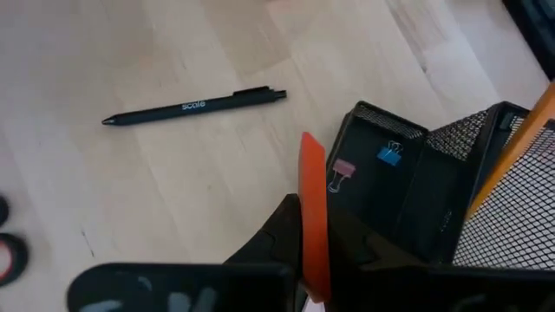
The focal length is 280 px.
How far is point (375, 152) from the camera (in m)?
0.22
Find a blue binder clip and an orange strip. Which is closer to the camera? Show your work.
Blue binder clip: pixel (390, 152), depth ≈ 21.9 cm
Orange strip: pixel (313, 152), depth ≈ 9.2 cm
Compare the depths: 9.2 < 21.9
Answer: orange strip
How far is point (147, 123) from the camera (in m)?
0.23
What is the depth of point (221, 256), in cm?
21.5
